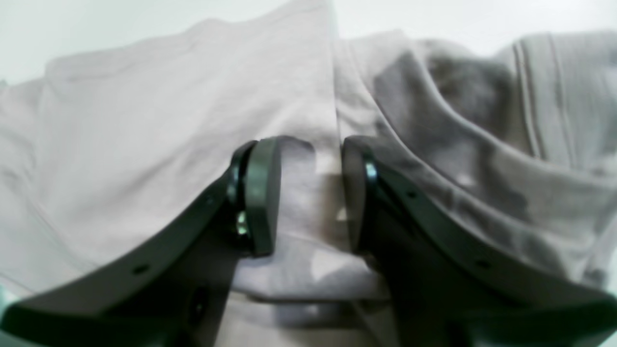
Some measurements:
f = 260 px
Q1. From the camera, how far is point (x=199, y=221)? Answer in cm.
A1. 7.2 cm or so.

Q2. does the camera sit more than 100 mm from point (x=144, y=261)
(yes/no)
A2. no

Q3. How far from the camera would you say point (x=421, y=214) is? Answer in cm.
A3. Estimated at 7.0 cm.

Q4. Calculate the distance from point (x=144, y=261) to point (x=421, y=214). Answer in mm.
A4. Approximately 67 mm.

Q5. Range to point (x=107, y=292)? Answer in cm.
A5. Estimated at 4.8 cm.

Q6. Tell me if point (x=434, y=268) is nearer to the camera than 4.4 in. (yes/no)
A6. yes

